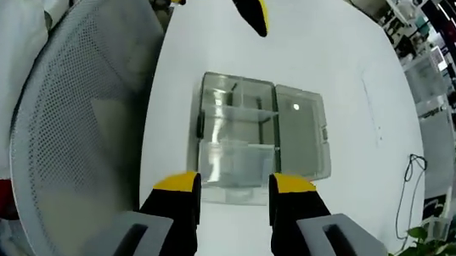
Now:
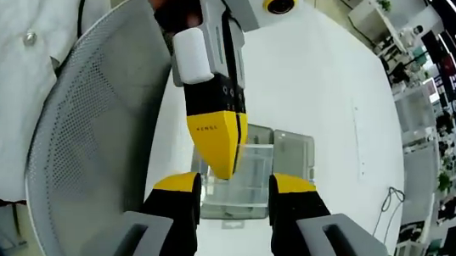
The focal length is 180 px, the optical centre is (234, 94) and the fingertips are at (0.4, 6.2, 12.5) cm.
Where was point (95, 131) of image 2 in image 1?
[86, 100]
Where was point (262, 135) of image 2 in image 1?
[264, 93]
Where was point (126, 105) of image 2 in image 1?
[119, 77]
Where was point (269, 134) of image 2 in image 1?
[271, 91]
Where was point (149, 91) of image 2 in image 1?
[140, 64]
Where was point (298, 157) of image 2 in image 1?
[307, 116]
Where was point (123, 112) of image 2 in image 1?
[116, 84]
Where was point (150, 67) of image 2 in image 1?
[141, 39]
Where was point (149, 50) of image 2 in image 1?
[139, 21]
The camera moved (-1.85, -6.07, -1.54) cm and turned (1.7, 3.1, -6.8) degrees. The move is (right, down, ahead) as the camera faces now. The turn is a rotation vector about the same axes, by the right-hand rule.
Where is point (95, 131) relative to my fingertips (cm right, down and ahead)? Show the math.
Match in image 1: (86, 100)
Lens distortion: too large to triangulate
Estimated depth ≈ 18.5 cm
Right of the camera ≈ -18.7 cm
Down from the camera ≈ 5.0 cm
From the fingertips = (right, down, depth) - fingertips = (-18.7, 5.0, 18.5) - (0.4, 6.2, 12.5) = (-19.1, -1.2, 6.0) cm
Between the fingers? no
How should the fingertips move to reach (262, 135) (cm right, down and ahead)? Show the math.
Match in image 1: (264, 93)
Lens distortion: small
Corrected for the turn = (264, 93) rotated by (-1.7, -3.1, 6.8) degrees = (254, 101)
Parallax in y = 101 - 135 = -34 px
Pixels from centre = 101 - 94 = 7 px
Depth = (focal length × move down - pixels from centre × move ahead) / parallax = (180 × (-6.07) - 7 × (-1.54)) / (-34) = (-1092.6 - (-10.78)) / (-34) = -1081.82 / (-34) = 31.8 cm
Right of the camera ≈ 5.1 cm
Down from the camera ≈ 7.3 cm
From the fingertips = (right, down, depth) - fingertips = (5.1, 7.3, 31.8) - (0.4, 6.2, 12.5) = (4.7, 1.1, 19.3) cm
Between the fingers? no
